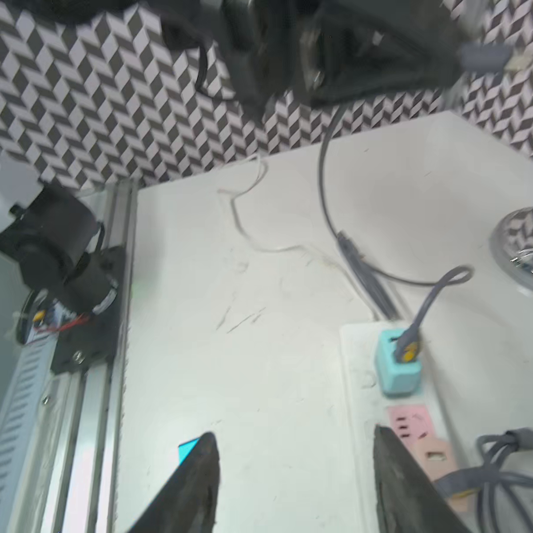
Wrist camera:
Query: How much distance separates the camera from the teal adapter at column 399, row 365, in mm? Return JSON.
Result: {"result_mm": 246}
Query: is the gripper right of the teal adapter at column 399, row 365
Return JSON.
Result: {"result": false}
